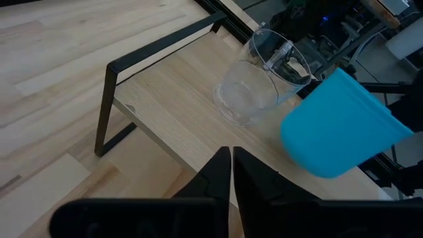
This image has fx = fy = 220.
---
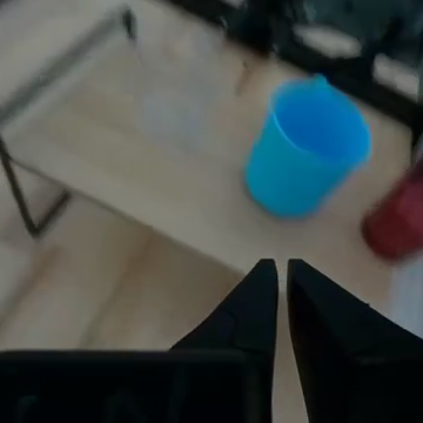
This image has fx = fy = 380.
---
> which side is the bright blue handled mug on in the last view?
right
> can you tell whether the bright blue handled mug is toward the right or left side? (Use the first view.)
right
